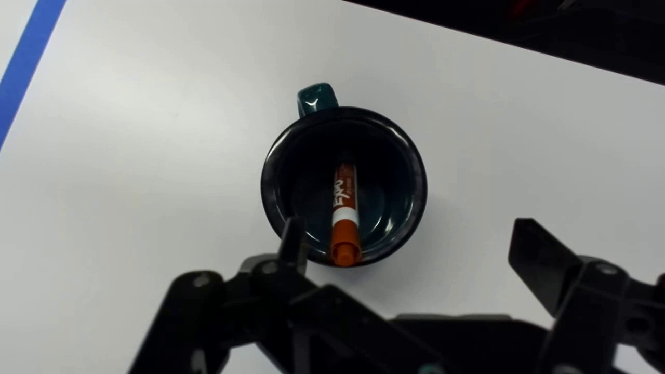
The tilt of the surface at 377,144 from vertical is 6°.
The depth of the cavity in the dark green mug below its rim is 8.3 centimeters.
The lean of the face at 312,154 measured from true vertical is 7°.
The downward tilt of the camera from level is 80°.
